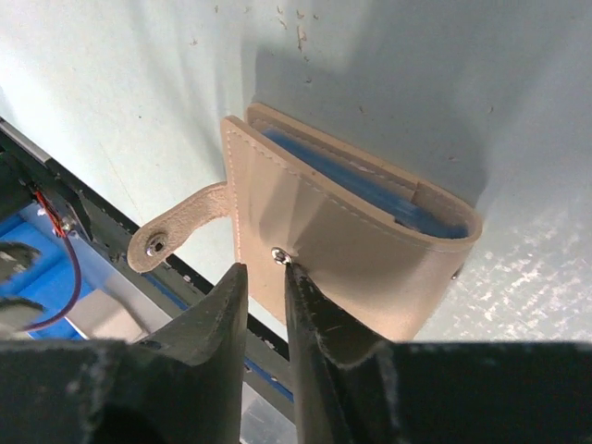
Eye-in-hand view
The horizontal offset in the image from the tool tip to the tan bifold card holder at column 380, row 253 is 3 centimetres right.
